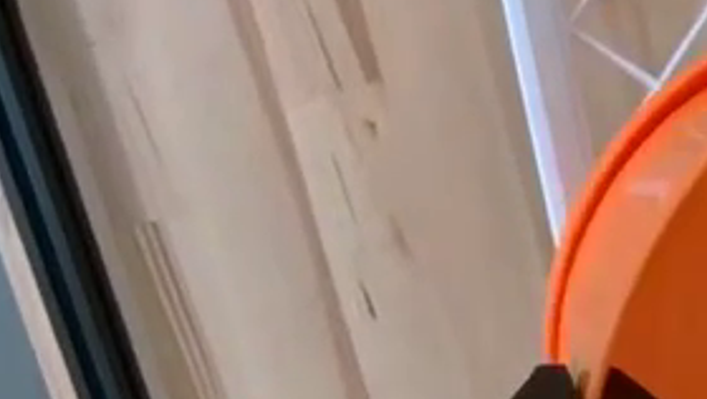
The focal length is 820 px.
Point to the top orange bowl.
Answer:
(566,327)

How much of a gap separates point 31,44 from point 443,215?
0.610 ft

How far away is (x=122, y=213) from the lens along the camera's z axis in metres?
0.37

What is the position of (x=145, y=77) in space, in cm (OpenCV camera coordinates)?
(-8.3, -4.9, 36.6)

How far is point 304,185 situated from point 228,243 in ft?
0.14

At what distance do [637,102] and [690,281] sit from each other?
8.19 inches

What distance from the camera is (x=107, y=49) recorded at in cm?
36.9

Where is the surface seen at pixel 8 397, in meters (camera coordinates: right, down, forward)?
(-0.517, 0.308, 1.352)

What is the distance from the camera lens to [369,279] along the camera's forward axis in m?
0.35

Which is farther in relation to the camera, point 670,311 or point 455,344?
point 455,344

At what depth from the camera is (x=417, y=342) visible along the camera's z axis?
1.129ft

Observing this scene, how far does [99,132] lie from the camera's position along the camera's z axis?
0.37 m

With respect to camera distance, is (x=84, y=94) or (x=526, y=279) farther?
(x=84, y=94)

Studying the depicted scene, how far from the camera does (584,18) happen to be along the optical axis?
318 mm

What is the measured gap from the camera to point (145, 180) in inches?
14.53

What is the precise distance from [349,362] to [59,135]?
155 mm

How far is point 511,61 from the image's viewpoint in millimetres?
326

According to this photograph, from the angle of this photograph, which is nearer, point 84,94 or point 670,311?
point 670,311
